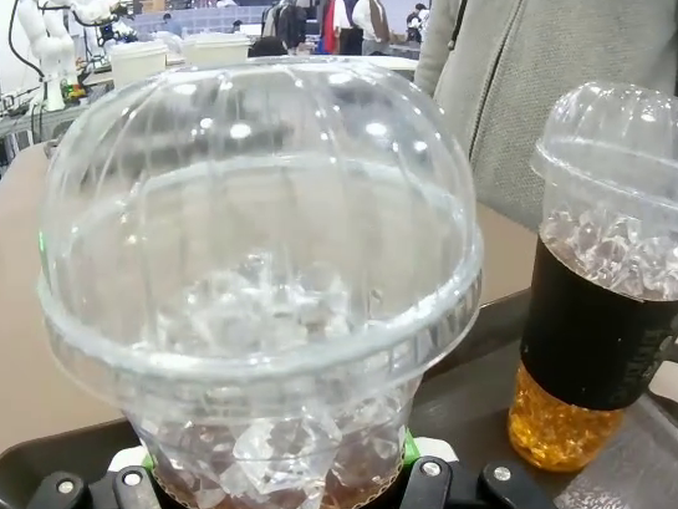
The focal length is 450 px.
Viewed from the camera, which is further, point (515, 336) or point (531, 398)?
point (515, 336)

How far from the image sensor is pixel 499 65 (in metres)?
0.473

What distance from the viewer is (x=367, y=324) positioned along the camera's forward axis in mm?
79

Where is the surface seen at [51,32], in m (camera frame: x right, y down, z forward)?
(-1.606, -1.268, 1.960)

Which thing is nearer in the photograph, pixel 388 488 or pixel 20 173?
pixel 388 488

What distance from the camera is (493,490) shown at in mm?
85

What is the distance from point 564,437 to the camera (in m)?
0.181

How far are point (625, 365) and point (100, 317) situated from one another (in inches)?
6.83

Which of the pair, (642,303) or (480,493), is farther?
(642,303)

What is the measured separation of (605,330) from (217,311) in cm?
13.8

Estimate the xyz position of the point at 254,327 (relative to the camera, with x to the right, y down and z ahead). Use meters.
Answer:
(-0.014, 0.012, 0.075)

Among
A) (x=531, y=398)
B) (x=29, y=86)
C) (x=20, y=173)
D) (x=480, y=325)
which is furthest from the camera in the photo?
(x=29, y=86)

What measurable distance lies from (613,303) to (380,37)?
17.748 feet

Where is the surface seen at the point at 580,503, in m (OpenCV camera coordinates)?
(0.120, 0.121, 0.176)

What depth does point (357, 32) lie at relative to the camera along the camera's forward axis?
16.689 feet

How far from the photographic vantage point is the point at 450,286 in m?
0.086

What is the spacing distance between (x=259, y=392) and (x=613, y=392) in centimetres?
15.5

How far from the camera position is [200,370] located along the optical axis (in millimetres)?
70

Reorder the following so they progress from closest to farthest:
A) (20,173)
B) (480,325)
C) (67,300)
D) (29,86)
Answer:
1. (67,300)
2. (480,325)
3. (20,173)
4. (29,86)

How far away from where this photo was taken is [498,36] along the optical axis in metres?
0.471

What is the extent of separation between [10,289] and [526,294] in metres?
0.428

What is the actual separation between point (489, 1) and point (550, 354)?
47.0 cm

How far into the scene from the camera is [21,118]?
6.217ft
